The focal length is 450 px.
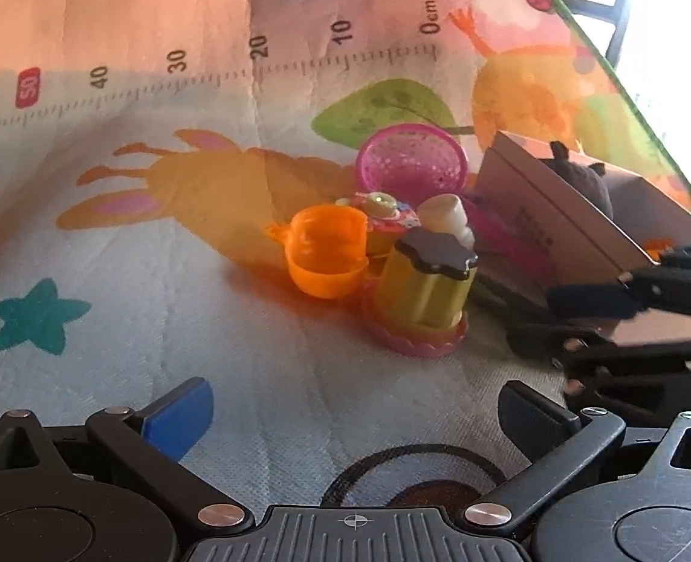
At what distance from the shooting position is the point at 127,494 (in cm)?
6.1

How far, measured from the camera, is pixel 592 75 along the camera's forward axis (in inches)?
18.18

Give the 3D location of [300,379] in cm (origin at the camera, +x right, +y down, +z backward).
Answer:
(-1.7, 3.8, -17.3)

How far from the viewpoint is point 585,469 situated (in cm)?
7.1

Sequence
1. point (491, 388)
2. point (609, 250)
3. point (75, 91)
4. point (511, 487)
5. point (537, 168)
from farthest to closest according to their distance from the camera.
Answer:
point (75, 91)
point (537, 168)
point (609, 250)
point (491, 388)
point (511, 487)

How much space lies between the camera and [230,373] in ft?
0.53

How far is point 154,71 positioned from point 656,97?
110.82 inches

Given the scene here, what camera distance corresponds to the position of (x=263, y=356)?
175 millimetres

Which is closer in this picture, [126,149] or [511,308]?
[511,308]

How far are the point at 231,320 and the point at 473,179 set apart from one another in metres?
0.28

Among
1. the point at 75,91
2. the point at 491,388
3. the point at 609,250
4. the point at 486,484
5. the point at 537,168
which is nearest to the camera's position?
the point at 486,484

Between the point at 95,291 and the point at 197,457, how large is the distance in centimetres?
8.7

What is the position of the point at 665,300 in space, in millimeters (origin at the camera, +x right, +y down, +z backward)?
(147, 10, -170)

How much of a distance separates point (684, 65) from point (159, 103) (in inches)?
110.71

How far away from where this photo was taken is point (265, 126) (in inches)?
16.52

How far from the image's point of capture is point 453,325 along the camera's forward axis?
0.666 ft

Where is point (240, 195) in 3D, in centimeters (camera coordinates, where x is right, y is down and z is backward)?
(-6.6, -5.3, -27.3)

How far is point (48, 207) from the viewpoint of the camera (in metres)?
0.22

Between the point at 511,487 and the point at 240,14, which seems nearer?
the point at 511,487

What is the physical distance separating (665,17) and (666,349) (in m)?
2.95

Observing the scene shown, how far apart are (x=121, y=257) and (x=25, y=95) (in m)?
0.43

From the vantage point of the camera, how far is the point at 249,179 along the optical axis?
29.7cm

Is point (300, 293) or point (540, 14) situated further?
point (540, 14)
